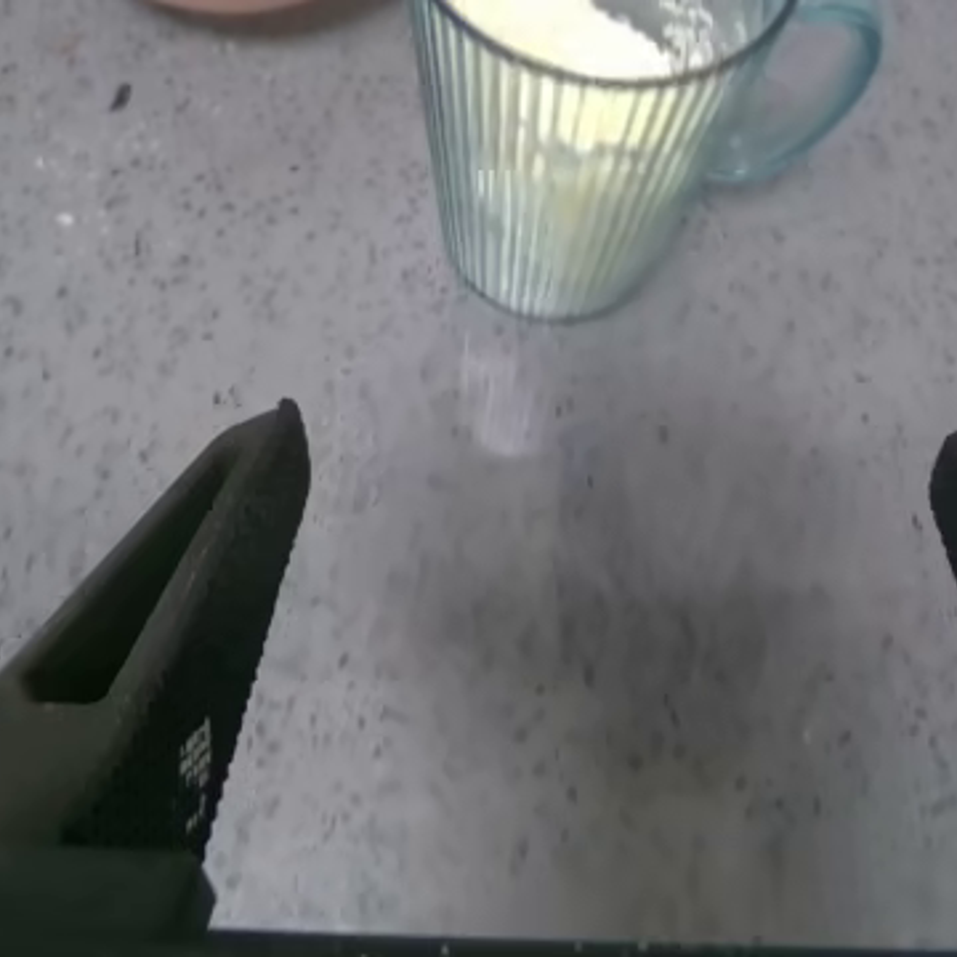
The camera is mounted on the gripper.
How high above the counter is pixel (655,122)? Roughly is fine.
Its height is 10 cm.
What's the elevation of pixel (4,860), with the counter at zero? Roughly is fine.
Its height is 17 cm.
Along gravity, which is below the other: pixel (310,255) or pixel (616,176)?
It's pixel (310,255).
